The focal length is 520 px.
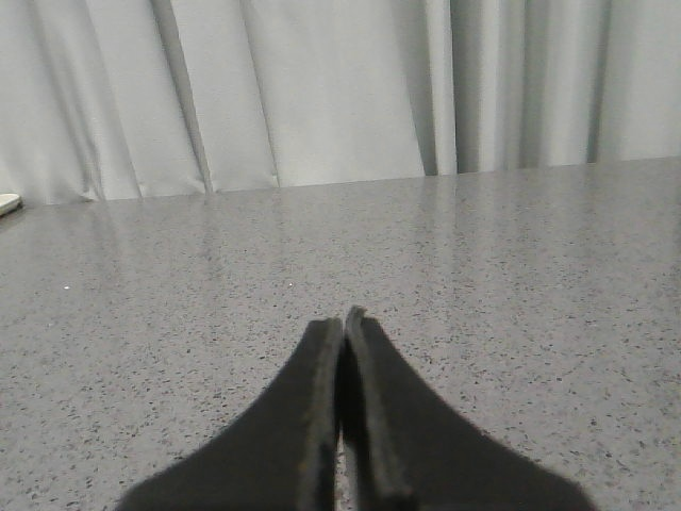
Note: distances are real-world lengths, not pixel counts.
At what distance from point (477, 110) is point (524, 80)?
0.232 feet

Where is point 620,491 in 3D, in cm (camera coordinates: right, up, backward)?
(10.6, -9.9, -20.0)

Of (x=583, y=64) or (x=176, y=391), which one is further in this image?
(x=583, y=64)

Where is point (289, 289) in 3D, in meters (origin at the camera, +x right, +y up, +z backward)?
(-0.039, -0.043, -0.392)

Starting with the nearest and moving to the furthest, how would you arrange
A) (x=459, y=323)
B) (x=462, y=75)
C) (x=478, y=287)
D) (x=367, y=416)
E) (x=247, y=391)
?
(x=367, y=416)
(x=247, y=391)
(x=459, y=323)
(x=478, y=287)
(x=462, y=75)

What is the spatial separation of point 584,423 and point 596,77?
57.6 centimetres

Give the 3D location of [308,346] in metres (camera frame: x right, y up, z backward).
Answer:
(-0.007, -0.022, -0.102)

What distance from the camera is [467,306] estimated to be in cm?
34.6

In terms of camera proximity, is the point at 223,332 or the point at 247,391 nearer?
the point at 247,391

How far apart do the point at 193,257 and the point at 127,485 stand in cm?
27.0

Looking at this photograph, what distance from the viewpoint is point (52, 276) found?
17.93 inches

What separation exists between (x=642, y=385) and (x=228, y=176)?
535mm

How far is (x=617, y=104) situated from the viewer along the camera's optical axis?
27.48 inches

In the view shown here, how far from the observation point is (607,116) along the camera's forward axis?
27.86 inches

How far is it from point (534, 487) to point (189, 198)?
65.5 cm

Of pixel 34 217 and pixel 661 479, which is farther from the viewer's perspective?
pixel 34 217

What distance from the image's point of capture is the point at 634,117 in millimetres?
696

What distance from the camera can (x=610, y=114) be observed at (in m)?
0.705

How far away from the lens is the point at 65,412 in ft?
0.891

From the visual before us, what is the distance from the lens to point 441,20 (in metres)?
0.631

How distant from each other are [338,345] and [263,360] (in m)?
0.210

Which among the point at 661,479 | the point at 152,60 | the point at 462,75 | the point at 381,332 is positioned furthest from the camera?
the point at 462,75

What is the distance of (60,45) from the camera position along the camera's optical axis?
2.063ft
